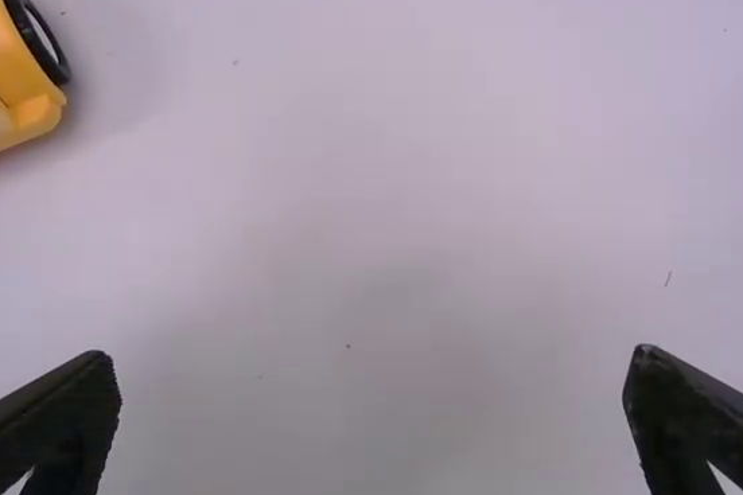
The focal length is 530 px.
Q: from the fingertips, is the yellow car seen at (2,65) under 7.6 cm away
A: no
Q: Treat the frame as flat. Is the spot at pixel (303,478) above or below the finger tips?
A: below
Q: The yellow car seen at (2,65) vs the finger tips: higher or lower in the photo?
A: higher
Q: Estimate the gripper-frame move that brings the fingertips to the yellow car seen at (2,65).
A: 9.1 cm to the left, 4.3 cm up, 5.8 cm forward
